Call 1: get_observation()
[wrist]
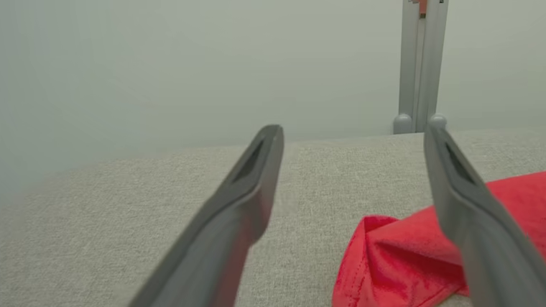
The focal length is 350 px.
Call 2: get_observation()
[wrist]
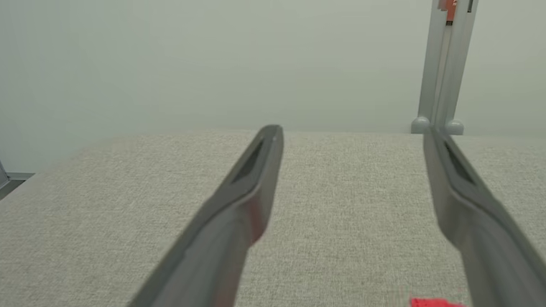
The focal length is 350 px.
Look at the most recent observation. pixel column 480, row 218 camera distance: 0.071 meters
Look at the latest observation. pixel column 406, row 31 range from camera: 0.615 meters
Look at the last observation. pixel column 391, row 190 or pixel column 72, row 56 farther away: pixel column 72, row 56
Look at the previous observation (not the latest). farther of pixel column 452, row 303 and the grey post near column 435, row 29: the grey post near column 435, row 29
